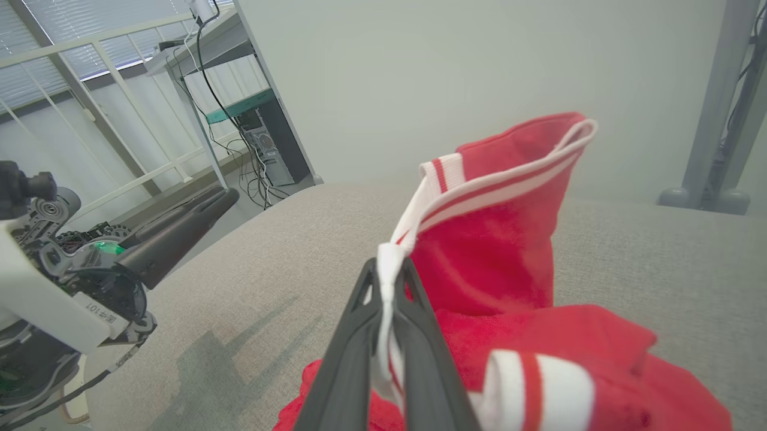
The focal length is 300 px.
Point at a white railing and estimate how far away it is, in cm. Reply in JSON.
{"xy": [166, 166], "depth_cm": 192.1}
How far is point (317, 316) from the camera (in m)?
0.299
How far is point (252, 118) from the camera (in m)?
1.436
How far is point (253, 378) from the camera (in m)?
0.263
